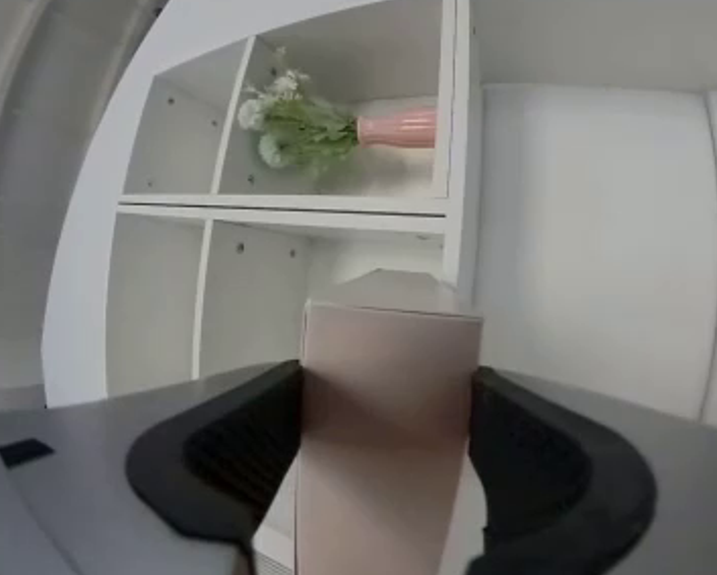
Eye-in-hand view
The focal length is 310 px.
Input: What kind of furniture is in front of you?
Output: A white cubby shelf unit
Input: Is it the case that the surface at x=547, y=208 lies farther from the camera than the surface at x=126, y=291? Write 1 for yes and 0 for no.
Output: 0
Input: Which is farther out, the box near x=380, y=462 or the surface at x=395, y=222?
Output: surface at x=395, y=222
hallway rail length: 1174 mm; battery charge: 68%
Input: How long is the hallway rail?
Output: The hallway rail is 1174 mm long.
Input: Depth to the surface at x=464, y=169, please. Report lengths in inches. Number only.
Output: 9.9
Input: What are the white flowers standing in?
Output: A pink vase
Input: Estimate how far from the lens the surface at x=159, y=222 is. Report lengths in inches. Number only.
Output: 23.8
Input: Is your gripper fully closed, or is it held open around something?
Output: It is held open around a pinkish box between its fingers.
